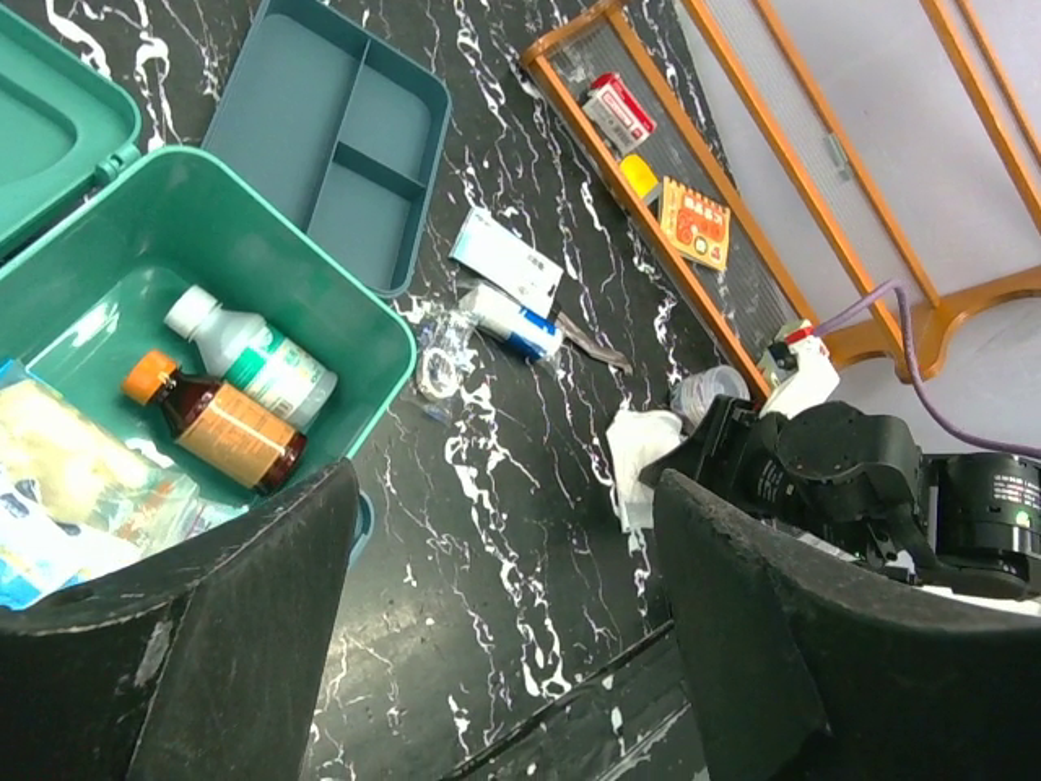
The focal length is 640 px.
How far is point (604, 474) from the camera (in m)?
0.568
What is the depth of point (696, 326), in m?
0.700
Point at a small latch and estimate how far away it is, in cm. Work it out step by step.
Location: (127, 153)
Edge pixels: (96, 181), (135, 146)
Size in pixels = sqrt((135 - 96)**2 + (181 - 146)**2) = 52 px
Physical size ~ 2.2 cm
Depth = focal length * physical size / size in pixels = 640 * 2.2 / 52 = 27.1 cm
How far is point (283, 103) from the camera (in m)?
0.468
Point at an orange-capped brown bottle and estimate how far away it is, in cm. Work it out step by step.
Location: (218, 423)
Edge pixels: (133, 368), (292, 470)
Size in pixels = sqrt((292 - 133)**2 + (470 - 368)**2) = 189 px
Physical size ~ 9.9 cm
Depth = focal length * physical size / size in pixels = 640 * 9.9 / 189 = 33.5 cm
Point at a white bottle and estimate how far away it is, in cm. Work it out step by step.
Location: (248, 353)
Edge pixels: (174, 306), (325, 401)
Size in pixels = sqrt((325 - 174)**2 + (401 - 306)**2) = 178 px
Physical size ~ 9.9 cm
Depth = focal length * physical size / size in pixels = 640 * 9.9 / 178 = 35.6 cm
